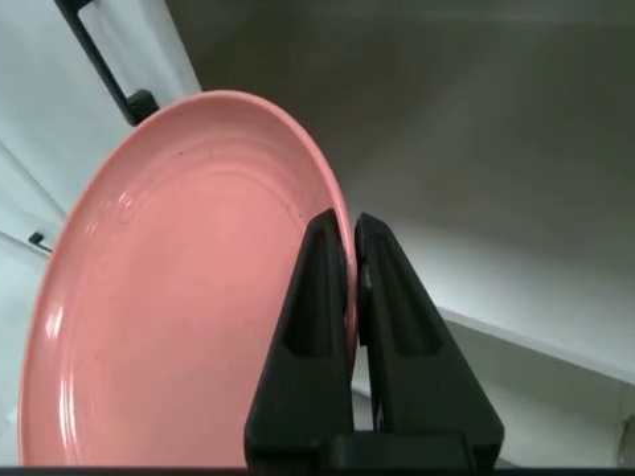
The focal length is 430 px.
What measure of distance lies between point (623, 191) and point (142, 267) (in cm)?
41.4

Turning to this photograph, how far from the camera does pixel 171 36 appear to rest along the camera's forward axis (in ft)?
0.843

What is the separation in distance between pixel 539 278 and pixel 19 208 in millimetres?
819

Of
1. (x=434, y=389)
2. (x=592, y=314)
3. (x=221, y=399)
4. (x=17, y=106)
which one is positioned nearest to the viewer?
(x=434, y=389)

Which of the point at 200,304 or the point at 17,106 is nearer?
the point at 200,304

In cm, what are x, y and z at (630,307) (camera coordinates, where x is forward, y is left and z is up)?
(32.2, -23.4, -5.2)

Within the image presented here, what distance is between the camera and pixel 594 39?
0.519 meters

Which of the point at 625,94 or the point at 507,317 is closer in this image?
the point at 507,317

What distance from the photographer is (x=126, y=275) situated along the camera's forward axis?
7.01 inches

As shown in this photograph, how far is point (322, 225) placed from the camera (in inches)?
4.37

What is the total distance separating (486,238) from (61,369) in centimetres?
33.5

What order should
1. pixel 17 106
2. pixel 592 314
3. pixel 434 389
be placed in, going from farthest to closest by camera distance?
pixel 17 106 > pixel 592 314 > pixel 434 389

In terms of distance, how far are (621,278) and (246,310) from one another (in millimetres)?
325

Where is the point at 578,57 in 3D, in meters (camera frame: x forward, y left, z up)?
(0.518, -0.314, 0.218)

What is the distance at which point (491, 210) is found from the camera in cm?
40.6

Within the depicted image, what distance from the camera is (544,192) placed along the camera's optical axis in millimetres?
408

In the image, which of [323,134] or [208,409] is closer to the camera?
[208,409]

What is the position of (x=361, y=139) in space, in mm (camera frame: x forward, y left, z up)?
(507, -51, 115)

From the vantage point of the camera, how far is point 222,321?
0.151 metres

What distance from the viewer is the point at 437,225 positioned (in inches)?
16.09

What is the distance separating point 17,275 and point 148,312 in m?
1.117

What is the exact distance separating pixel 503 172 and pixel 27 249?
1.150m

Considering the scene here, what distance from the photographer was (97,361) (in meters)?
0.180
